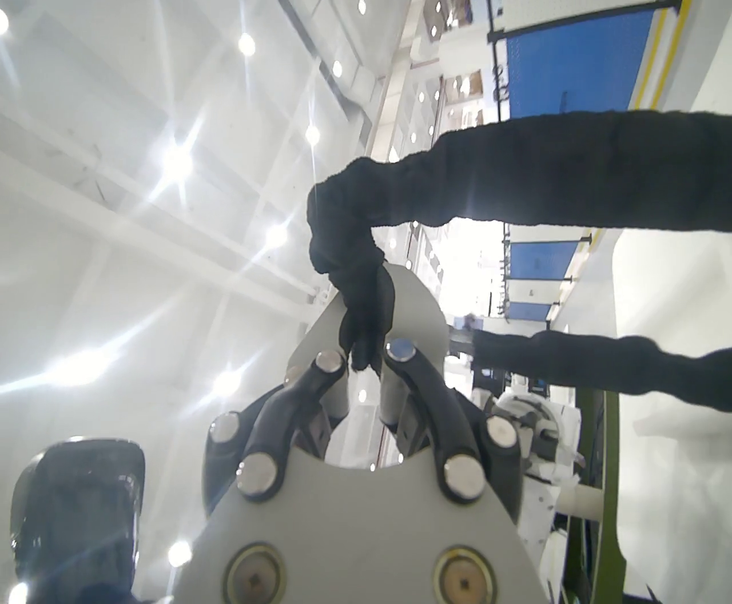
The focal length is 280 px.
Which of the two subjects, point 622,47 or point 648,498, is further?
point 622,47

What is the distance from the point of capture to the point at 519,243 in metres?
3.84

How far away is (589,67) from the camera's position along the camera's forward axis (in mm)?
1796

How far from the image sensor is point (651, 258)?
42.1cm

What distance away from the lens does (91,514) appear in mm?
324

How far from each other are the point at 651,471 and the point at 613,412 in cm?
25.9

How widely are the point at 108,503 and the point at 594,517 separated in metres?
0.99

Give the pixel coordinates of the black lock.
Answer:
(354, 252)

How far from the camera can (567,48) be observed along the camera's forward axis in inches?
68.74

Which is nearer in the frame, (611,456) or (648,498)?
(648,498)

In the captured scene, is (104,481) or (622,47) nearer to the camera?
(104,481)

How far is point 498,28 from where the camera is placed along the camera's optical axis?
6.074 ft

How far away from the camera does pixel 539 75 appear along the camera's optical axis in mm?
1944

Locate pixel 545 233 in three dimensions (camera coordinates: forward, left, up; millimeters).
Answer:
(3516, -2358, 758)

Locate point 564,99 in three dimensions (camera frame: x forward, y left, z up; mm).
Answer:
(2035, -1571, 1520)

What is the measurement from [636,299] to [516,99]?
95.40 inches

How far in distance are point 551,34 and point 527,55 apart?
0.606ft

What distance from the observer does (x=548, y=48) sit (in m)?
1.78
